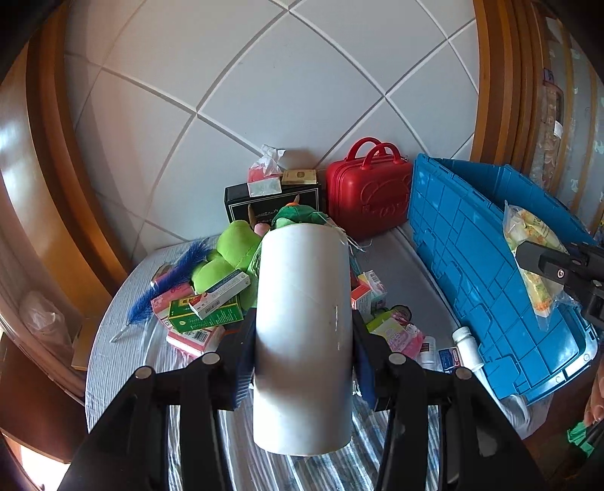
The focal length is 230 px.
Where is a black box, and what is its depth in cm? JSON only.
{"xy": [265, 207], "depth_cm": 64.1}
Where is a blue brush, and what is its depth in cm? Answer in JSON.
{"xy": [141, 311], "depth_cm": 48.8}
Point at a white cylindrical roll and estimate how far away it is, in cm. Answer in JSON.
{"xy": [302, 372], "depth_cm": 7.8}
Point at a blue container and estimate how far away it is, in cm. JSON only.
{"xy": [456, 219], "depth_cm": 38.4}
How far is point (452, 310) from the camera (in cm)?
48.1
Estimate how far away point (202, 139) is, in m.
0.59
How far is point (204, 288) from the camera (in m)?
0.48
